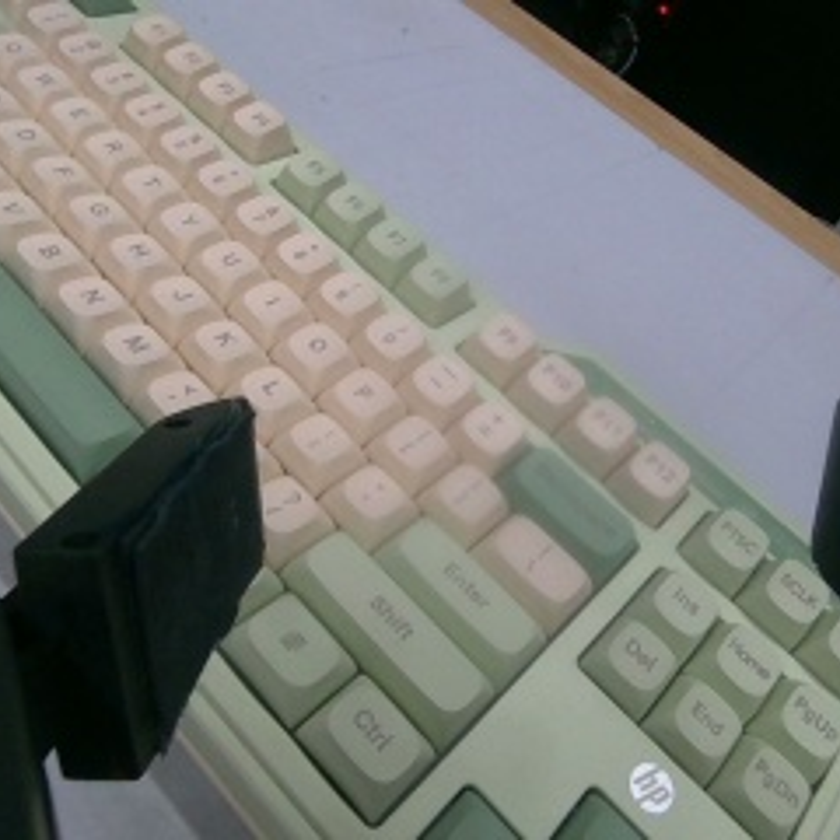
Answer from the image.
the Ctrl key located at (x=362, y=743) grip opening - 2.1 centimeters
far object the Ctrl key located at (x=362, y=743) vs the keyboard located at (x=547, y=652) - the keyboard
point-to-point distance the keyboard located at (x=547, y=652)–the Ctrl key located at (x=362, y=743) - 4.9 centimeters
